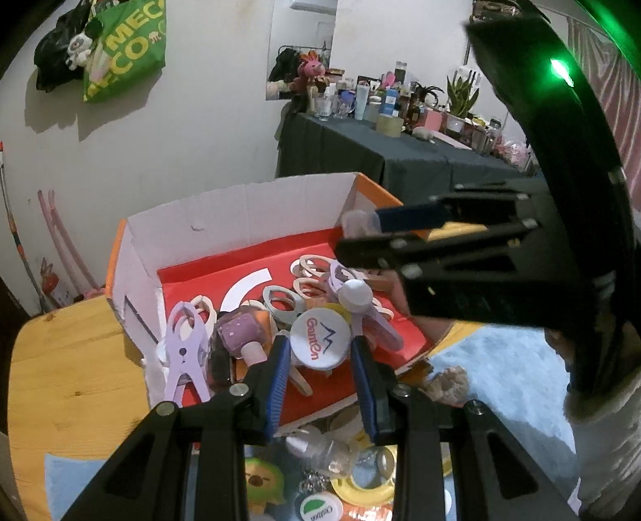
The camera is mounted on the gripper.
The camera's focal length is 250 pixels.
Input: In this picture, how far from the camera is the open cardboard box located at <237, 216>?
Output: approximately 26.8 cm
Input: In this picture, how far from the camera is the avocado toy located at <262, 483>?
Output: approximately 11.8 cm
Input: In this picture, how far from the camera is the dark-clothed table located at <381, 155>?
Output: approximately 59.3 cm
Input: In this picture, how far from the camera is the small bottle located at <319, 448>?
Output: approximately 14.4 cm
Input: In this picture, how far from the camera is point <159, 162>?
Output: approximately 85.4 cm
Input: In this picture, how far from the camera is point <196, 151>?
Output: approximately 92.4 cm
